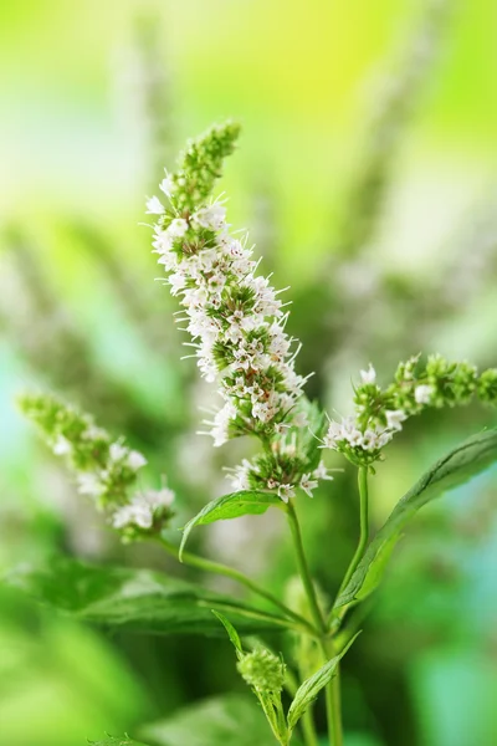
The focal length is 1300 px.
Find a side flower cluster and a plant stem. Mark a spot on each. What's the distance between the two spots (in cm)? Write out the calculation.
Side flower cluster: at (100, 465), depth ≈ 19.4 cm
Plant stem: at (237, 578), depth ≈ 18.7 cm
Gap across the image ≈ 2.6 cm
Depth gap = 19.4 − 18.7 = 0.7 cm
Straight-line distance = √(gap across the image² + depth gap²) = √(2.6² + 0.7²) = 2.7 cm
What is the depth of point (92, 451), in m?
0.193
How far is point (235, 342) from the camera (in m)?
0.160
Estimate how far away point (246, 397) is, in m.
0.164
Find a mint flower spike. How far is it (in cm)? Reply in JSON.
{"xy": [234, 321], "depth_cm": 15.9}
